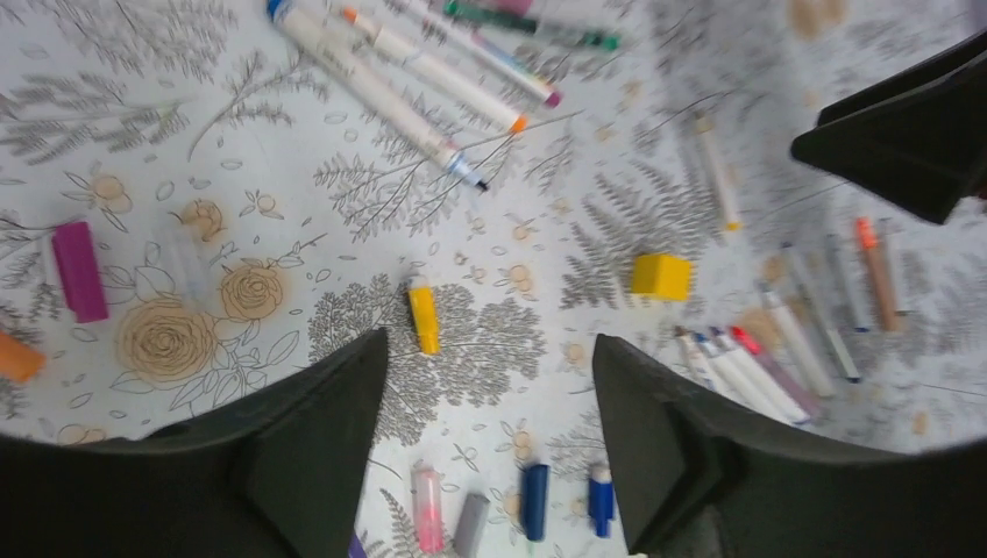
The gripper tips — how far from the yellow cap located at (424, 320)? -> 4.5 inches.
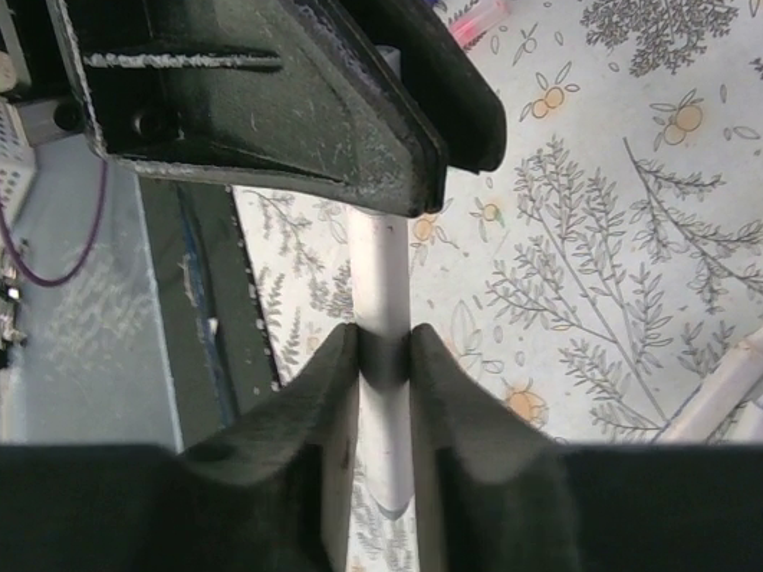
The gripper tips — how far from the white barrel located at (381, 262)? -> 1.0 inches.
